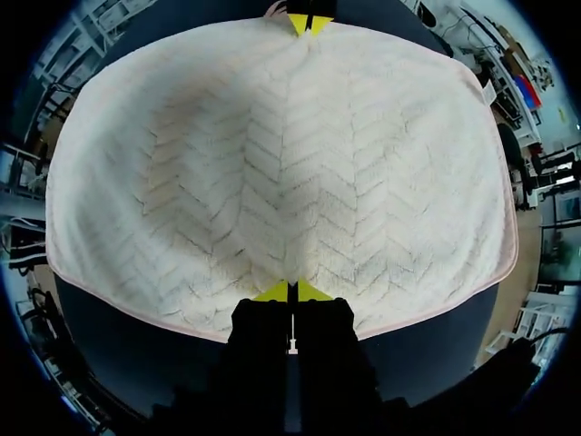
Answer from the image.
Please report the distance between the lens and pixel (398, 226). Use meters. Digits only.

0.12

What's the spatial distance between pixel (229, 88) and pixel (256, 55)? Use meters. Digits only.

0.05

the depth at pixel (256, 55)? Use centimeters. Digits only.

13

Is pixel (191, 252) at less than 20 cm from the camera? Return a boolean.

true

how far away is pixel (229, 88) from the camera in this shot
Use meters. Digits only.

0.13

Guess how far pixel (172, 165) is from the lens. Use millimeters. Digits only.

120

